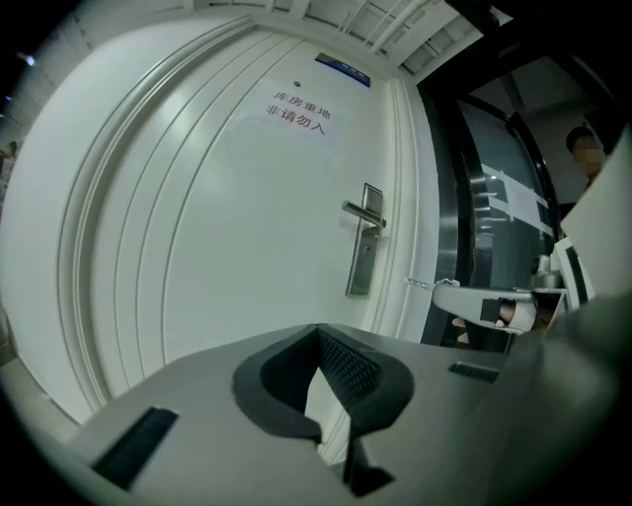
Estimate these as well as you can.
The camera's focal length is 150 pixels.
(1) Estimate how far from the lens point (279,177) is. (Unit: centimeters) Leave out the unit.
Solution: 33.3
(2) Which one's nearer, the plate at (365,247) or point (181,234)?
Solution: point (181,234)
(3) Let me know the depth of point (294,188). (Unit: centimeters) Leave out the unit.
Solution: 34.6
